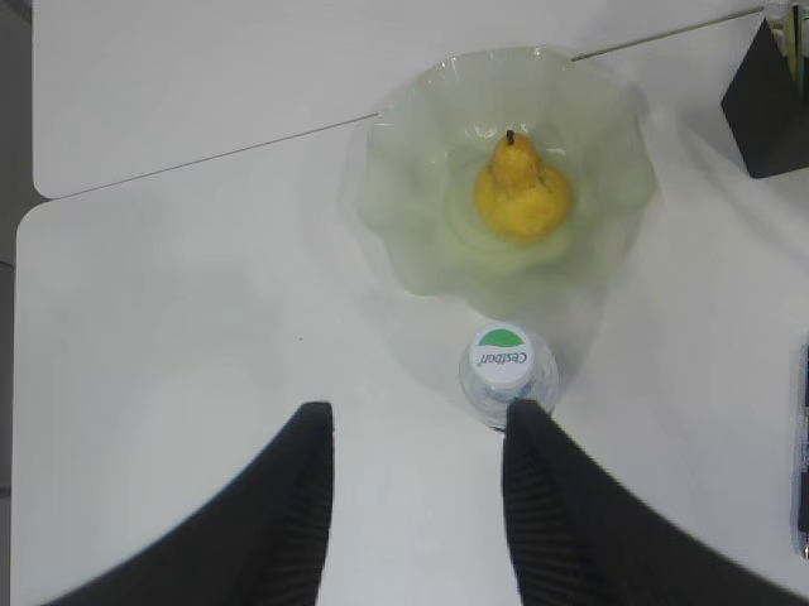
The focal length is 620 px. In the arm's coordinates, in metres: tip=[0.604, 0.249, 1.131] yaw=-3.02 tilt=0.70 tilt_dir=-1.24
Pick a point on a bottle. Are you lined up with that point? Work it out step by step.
Bottle: at (506, 366)
Spot straight below the gripper: (492, 476)
Offset right in the image ≈ 0.015 m
Offset up in the image ≈ 0.048 m
Image right, in the arm's axes = (cos(yaw), sin(yaw)) = (cos(-3.02), sin(-3.02)) = (-0.993, -0.121)
Image up, in the arm's axes = (-sin(yaw), cos(yaw)) = (0.121, -0.993)
Move = offset right × image right + offset up × image up = 0.015 × (-0.993, -0.121) + 0.048 × (0.121, -0.993) = (-0.009, -0.049) m
Goal = tip + move = (0.604, 0.249) + (-0.009, -0.049) = (0.595, 0.200) m
Distance to move = √((-0.009)² + (-0.049)²) = 0.050 m
Lined up (within 0.02 m)? 0.050 ≥ 0.02, so no
